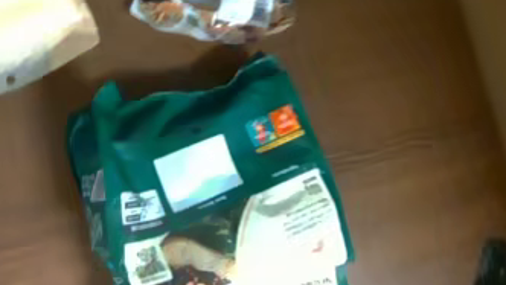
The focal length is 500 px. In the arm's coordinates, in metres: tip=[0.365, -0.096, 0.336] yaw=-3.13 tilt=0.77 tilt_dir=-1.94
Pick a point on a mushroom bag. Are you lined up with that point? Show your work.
Mushroom bag: pixel (223, 244)
Going straight down, the gripper lands at: (102, 229)
Gap right in the image ≈ 0.087 m
Gap up in the image ≈ -0.010 m
Image right, in the arm's axes = (cos(yaw), sin(yaw)) = (cos(-3.13), sin(-3.13)) = (-1.000, -0.012)
Image up, in the arm's axes = (-sin(yaw), cos(yaw)) = (0.012, -1.000)
Move = gap right · image right + gap up · image up = 0.087 · (-1.000, -0.012) + (-0.010) · (0.012, -1.000) = (-0.087, 0.009) m
Goal = tip + move = (0.365, -0.096) + (-0.087, 0.009) = (0.278, -0.087) m
Length of the move = √((-0.087)² + 0.009²) = 0.087 m
Lined up (within 0.02 m)? 0.087 ≥ 0.02, so no
